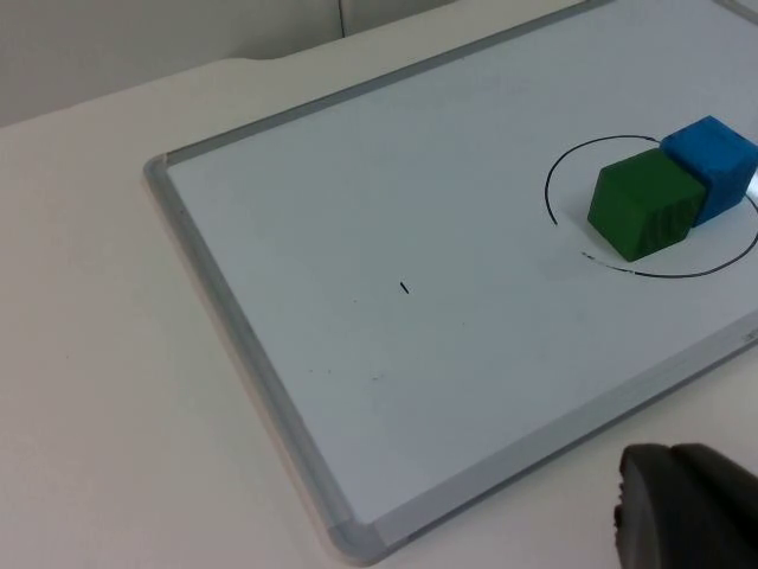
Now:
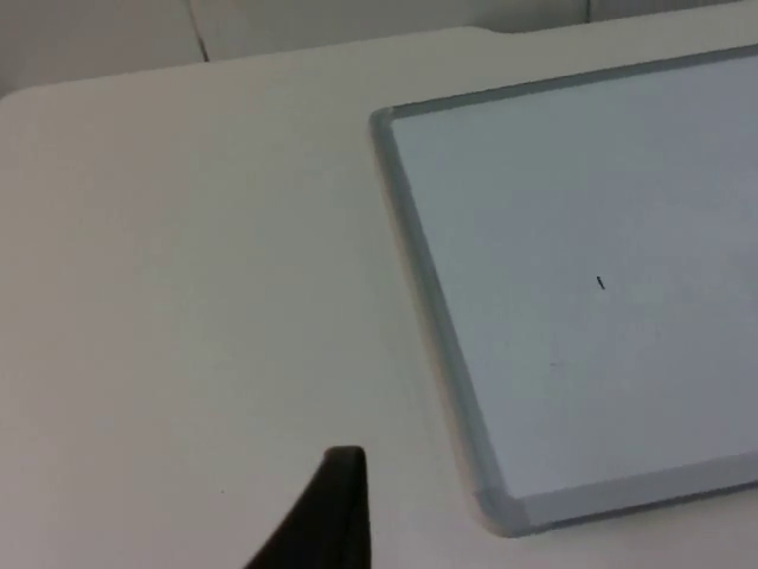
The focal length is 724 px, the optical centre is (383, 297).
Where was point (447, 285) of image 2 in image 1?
[258, 325]
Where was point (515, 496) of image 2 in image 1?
[366, 521]
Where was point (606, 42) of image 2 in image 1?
[363, 54]
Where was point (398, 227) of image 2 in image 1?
[196, 276]
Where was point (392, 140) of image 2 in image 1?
[172, 188]
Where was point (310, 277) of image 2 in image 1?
[112, 351]
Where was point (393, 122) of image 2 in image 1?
[170, 169]
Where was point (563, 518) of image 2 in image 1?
[415, 529]
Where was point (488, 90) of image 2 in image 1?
[260, 120]
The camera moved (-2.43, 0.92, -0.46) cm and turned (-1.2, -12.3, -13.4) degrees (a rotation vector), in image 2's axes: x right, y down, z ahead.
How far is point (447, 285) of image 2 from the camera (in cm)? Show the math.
Match in image 1: (258, 325)
Lens distortion: small
Corrected for the turn = (258, 325) rotated by (1.2, 12.3, 13.4) degrees = (412, 298)
Shift in x = 412 - 447 = -35 px
Pixels from centre = 412 - 383 = 29 px
Depth = (focal length · move right - pixels from centre · move ahead) / shift = (724 · (-2.43) - 29 · (-0.46)) / (-35) = (-1759.32 - (-13.34)) / (-35) = -1745.98 / (-35) = 49.9 cm
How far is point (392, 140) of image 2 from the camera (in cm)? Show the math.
Match in image 1: (172, 188)
Lens distortion: small
Corrected for the turn = (172, 188) rotated by (1.2, 12.3, 13.4) degrees = (363, 150)
Shift in x = 363 - 392 = -29 px
Pixels from centre = 363 - 383 = -20 px
Depth = (focal length · move right - pixels from centre · move ahead) / shift = (724 · (-2.43) - (-20) · (-0.46)) / (-29) = (-1759.32 - 9.2) / (-29) = -1768.52 / (-29) = 61.0 cm
